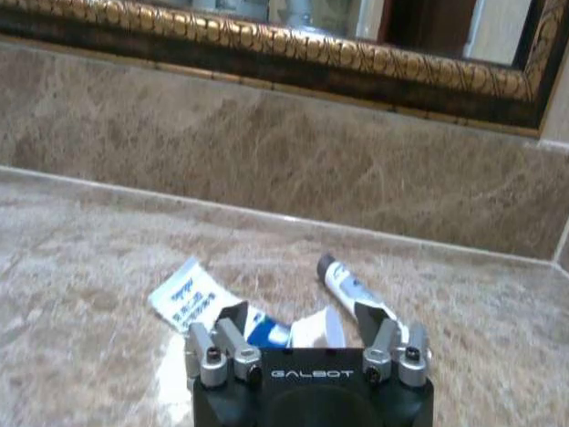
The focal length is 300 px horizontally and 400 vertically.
Query: Distance of point column 423, row 264 from the lens?
Result: 34.6 cm.
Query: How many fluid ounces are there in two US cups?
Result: There are 16 US fluid ounces in two US cups.
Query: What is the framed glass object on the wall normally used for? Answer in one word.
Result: Reflection
Query: Does the gap between the lens and point column 407, row 257 exceed 70 cm? Write 1 for yes and 0 for no.
Result: 0
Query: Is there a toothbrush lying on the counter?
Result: No, there is no toothbrush to be seen on the counter.
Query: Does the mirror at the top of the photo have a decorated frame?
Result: Yes, its frame has an ornate gold-coloured pattern.
Query: Which is closest to the camera between the backsplash located at column 266, row 159 and the white-blue tube located at column 346, row 287?
Result: The white-blue tube.
